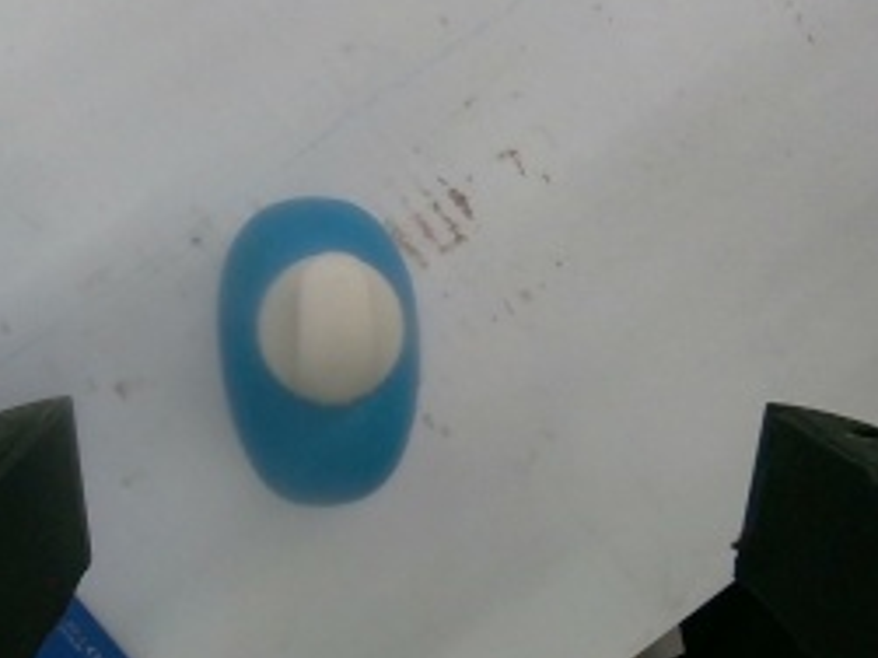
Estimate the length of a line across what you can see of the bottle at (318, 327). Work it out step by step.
Real span ≈ 7.9 cm
Edge pixels: (318, 201), (318, 502)
Apparent span = 502 - 201 = 301 px
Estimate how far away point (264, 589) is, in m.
0.361
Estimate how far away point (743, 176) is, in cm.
37.6
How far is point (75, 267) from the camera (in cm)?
34.3
